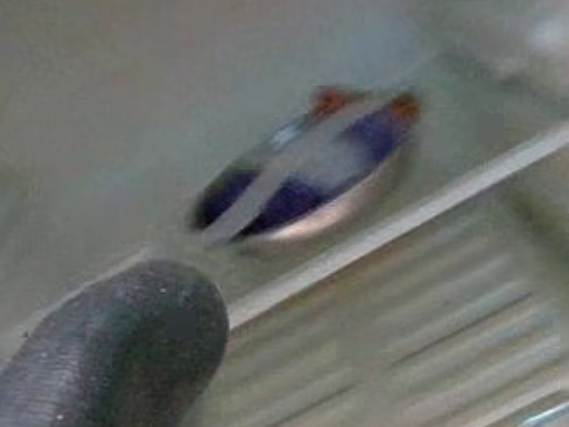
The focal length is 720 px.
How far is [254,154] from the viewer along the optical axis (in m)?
0.502

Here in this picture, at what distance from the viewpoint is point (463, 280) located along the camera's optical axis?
0.550 metres

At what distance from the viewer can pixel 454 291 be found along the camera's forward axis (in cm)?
54.6

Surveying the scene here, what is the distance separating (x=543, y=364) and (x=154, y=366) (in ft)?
1.385

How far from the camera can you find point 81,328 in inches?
3.01

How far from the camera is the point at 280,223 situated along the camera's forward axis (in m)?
0.423

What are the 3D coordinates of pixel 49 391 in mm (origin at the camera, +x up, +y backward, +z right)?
(-16, -67, -22)

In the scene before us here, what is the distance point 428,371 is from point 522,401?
0.080 m

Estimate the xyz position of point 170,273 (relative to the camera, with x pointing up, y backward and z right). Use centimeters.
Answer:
(-0.8, -9.5, -1.5)

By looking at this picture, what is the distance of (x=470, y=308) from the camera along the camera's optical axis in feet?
1.718

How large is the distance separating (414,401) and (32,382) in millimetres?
457

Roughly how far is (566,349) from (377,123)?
0.196m

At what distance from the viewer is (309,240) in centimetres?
41.5

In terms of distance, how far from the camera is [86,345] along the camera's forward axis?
7.4cm
